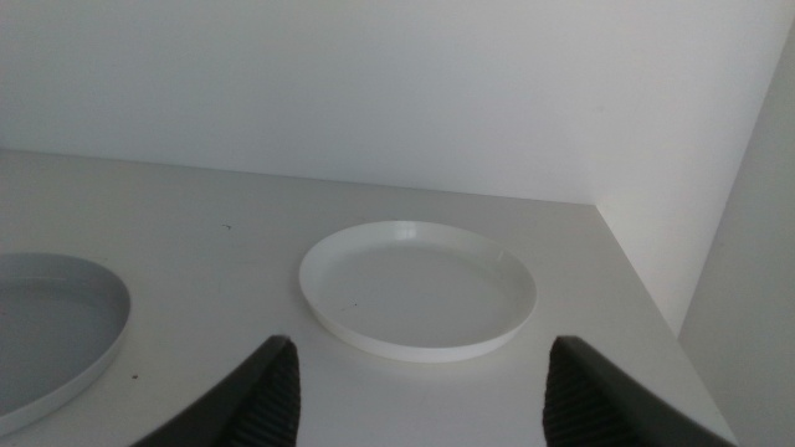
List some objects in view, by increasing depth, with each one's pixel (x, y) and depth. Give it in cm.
1. gray round tray: [63, 319], 38.6 cm
2. white round tray: [409, 291], 45.6 cm

